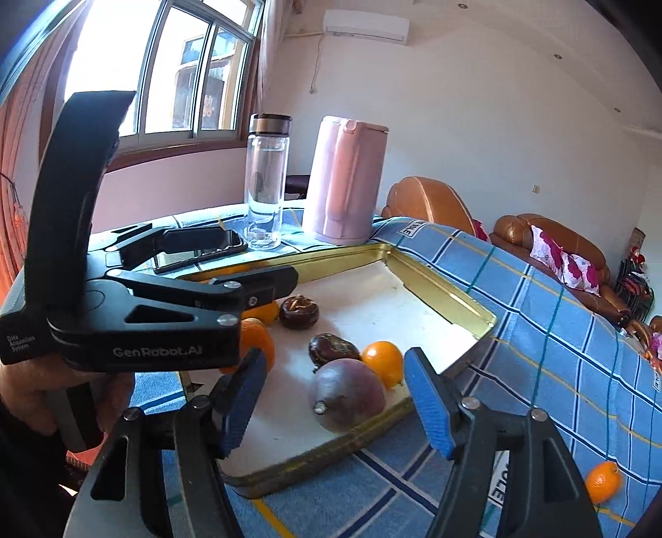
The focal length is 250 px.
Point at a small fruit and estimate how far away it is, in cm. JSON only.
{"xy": [300, 313], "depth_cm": 23.6}
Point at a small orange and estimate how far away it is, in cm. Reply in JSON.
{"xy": [382, 355], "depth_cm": 18.8}
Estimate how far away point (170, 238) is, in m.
0.15
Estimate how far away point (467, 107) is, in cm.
175.7
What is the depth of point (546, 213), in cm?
205.7
